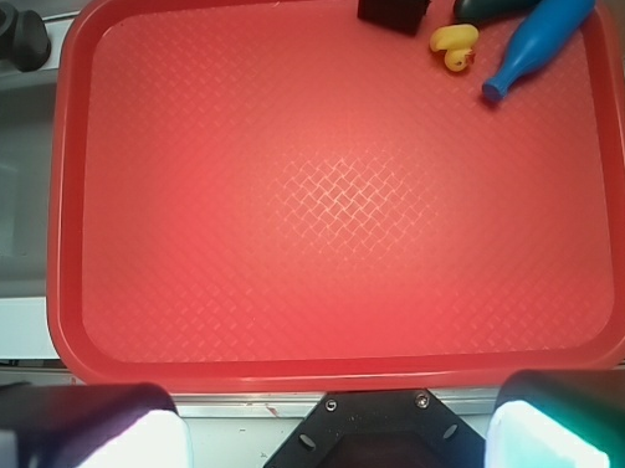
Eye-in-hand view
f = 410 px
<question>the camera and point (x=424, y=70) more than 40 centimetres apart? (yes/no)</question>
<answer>No</answer>
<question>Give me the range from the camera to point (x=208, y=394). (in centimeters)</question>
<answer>27.6</answer>
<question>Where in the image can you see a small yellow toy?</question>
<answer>(x=454, y=45)</answer>
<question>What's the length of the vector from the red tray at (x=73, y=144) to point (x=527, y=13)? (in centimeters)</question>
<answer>36.2</answer>
